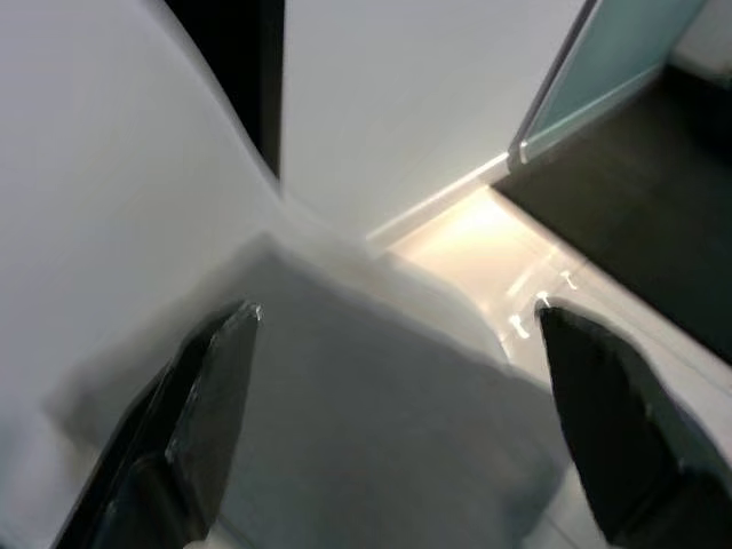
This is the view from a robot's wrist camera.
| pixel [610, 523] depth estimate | 3.2 in |
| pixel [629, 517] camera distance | 3.0 in |
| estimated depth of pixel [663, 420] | 2.8 in |
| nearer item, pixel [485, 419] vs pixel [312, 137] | pixel [485, 419] |
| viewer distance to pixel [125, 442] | 2.8 in |
